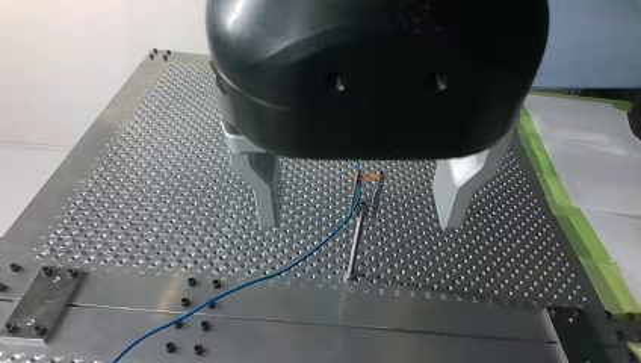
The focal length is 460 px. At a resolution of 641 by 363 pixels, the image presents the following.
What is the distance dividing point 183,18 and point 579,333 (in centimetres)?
142.4

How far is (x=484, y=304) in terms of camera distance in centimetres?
58.5

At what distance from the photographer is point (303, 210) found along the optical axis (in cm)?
68.9

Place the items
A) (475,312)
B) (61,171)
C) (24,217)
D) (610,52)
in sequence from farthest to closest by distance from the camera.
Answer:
(610,52) → (61,171) → (24,217) → (475,312)

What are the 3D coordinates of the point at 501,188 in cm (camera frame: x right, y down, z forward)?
(29.8, -1.3, 78.2)

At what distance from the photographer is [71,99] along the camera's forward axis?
169.5 centimetres

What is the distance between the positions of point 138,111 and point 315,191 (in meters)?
0.39

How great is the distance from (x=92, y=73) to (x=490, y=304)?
5.155ft

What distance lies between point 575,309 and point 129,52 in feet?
5.03

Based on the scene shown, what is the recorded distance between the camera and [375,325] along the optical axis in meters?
0.54

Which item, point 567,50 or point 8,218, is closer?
point 567,50

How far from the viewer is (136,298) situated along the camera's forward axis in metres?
0.54

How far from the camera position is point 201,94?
935 millimetres

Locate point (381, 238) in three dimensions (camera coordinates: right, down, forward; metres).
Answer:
(0.081, 0.061, 0.660)

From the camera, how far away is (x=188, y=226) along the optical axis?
64.1 cm

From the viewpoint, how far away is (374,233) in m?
0.67

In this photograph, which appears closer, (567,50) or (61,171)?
(61,171)

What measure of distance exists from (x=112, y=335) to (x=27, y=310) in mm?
101

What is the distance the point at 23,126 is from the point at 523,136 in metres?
1.79

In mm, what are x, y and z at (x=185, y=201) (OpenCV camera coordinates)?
(-208, 9, 679)

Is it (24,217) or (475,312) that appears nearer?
(475,312)

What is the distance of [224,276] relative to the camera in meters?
0.58

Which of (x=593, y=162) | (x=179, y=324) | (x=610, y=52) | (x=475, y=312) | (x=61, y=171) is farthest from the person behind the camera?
(x=610, y=52)
